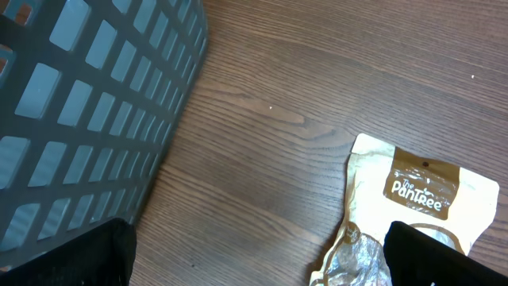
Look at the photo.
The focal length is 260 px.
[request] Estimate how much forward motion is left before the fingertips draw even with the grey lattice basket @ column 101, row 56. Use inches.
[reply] 3.4 in
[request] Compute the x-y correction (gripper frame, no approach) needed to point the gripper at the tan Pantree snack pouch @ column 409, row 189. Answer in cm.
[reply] 16.6 cm to the right, then 9.2 cm down
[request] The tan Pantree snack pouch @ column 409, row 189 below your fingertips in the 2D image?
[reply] no
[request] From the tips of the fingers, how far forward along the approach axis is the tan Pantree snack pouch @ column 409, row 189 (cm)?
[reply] 15.4 cm
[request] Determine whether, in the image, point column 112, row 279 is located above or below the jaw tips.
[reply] below
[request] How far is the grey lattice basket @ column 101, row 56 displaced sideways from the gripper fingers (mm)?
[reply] 89 mm to the left
